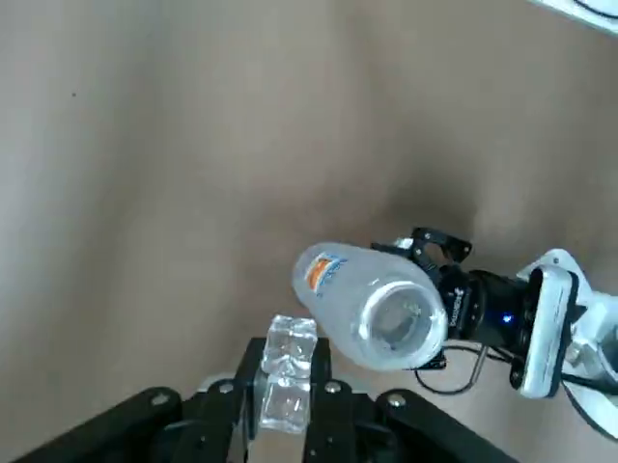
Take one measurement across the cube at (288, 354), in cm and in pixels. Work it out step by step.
Physical size ~ 2.4 cm
Edges: (284, 376), (296, 318)
Apparent size = sqrt((296 - 284)**2 + (376 - 318)**2) = 59 px
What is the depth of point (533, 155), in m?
0.536
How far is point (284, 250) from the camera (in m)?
0.473
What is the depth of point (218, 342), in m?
0.463
